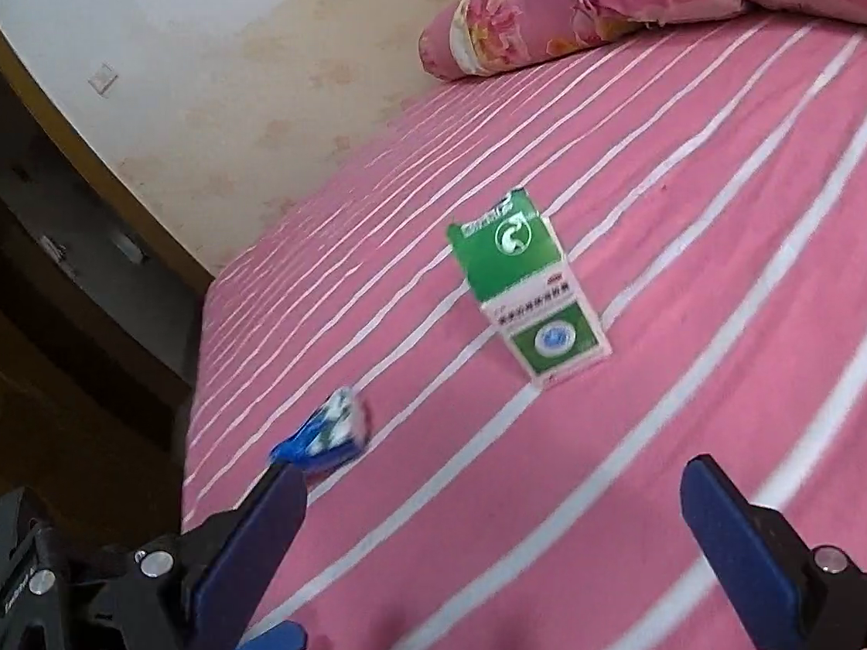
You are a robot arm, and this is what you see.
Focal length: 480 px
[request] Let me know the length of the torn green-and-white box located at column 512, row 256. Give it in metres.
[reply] ~0.090 metres.
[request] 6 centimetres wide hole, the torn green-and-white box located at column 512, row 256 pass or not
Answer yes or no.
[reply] Yes.
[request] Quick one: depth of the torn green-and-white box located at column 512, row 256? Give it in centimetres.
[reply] ~20.4 centimetres.
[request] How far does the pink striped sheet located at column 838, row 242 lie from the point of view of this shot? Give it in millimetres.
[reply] ~197 millimetres.
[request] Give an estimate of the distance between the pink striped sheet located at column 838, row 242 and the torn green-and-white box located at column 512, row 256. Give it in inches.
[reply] ~6.7 inches.
